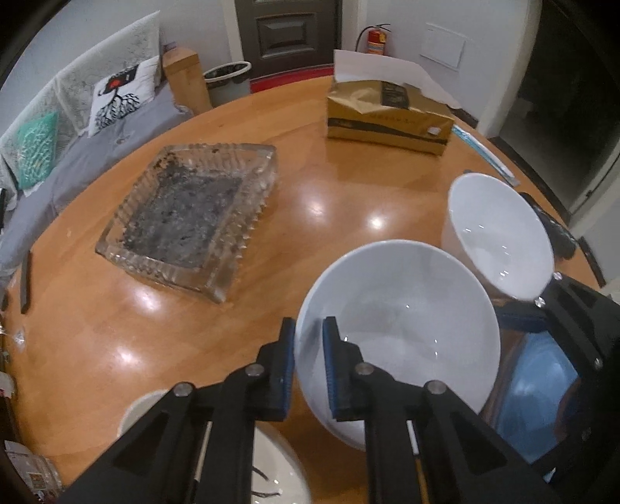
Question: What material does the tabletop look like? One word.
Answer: Wood

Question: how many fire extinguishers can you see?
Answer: There is one fire extinguisher.

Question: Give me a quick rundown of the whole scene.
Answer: A gripper is reaching over a shiny table with white bowls, a square glass dish full of dark ash-like material, and a gold box with white paper on top. Something blue sits by the right edge. Behind the table there's a seat with cushions, a bin, a dark door and a fire extinguisher.

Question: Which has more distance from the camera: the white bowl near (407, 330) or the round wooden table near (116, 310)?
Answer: That's the round wooden table.

